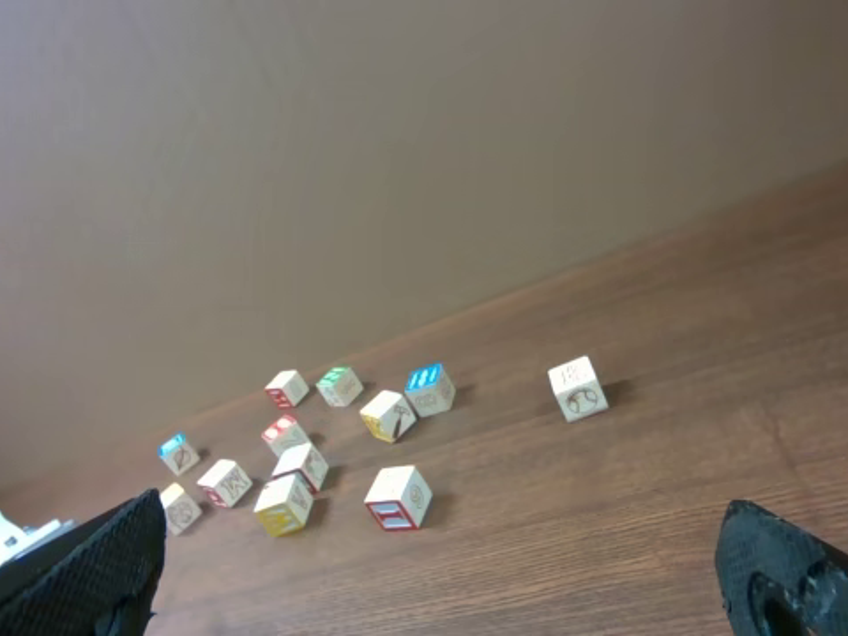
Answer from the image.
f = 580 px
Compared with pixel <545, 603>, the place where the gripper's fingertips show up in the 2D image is higher.
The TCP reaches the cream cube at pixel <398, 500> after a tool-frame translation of 29 mm left, 187 mm down and 211 mm forward.
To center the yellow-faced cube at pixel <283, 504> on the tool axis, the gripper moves 119 mm left and 231 mm down.
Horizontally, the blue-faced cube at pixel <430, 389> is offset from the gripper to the left.
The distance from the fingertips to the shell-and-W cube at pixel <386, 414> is 382 mm.
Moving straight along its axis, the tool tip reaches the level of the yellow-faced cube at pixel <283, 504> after 255 mm.
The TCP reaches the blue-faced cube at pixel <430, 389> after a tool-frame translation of 12 mm left, 180 mm down and 334 mm forward.
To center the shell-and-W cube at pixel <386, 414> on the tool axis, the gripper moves 48 mm left and 197 mm down.
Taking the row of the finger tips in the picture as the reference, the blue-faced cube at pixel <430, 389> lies above it.
